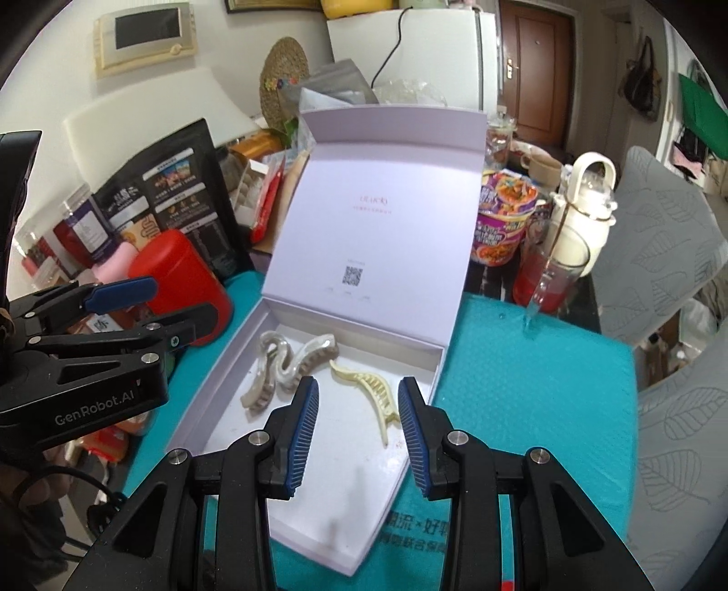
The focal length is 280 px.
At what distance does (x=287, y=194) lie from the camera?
1.171 ft

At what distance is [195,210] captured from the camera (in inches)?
13.04

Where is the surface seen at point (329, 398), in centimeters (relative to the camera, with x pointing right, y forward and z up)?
(-3.1, 29.5, -9.7)

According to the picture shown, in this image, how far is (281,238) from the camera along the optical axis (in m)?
0.327

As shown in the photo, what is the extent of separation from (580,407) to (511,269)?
0.762 feet

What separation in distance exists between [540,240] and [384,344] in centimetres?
23.2

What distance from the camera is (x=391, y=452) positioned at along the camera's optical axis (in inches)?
9.81

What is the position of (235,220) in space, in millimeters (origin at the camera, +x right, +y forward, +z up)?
(-181, 370, 133)

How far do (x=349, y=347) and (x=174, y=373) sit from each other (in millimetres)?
271

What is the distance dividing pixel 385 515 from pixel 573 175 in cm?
43.0

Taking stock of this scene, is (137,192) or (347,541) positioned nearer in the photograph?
(347,541)

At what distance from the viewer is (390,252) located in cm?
27.9

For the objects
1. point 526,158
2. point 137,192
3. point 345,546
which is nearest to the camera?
point 345,546

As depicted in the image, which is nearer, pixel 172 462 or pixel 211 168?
pixel 172 462

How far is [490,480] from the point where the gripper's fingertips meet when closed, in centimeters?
7.9

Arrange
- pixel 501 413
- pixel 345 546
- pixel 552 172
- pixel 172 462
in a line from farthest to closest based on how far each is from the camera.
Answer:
1. pixel 552 172
2. pixel 501 413
3. pixel 345 546
4. pixel 172 462

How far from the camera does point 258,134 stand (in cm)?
49.1

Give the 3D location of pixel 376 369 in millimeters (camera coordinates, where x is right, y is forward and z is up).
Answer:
(21, 309, -66)

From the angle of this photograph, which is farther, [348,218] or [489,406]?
[348,218]

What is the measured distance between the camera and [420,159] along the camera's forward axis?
0.281 meters

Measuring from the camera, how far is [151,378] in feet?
0.255

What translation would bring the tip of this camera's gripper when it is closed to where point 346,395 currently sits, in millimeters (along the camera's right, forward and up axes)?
(-14, 165, -56)

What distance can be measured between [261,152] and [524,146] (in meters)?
0.666

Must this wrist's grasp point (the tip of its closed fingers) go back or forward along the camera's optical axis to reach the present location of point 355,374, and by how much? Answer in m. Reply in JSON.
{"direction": "forward", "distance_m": 0.162}

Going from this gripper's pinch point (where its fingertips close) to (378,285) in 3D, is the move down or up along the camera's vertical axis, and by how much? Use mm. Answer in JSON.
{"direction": "up", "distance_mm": 61}

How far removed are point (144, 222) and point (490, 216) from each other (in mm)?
488

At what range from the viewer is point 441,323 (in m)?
0.254
